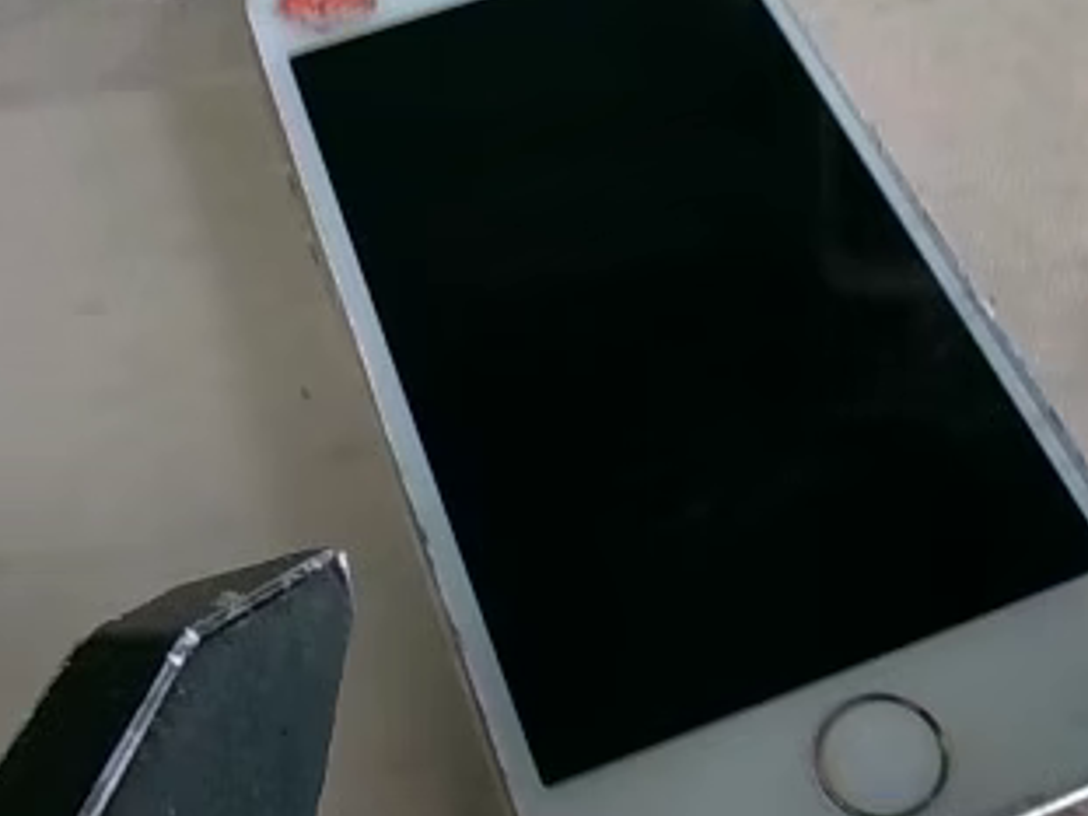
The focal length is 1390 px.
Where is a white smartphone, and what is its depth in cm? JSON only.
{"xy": [802, 607], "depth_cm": 11.1}
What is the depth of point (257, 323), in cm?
13.3
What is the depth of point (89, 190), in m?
0.143
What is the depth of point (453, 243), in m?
0.131
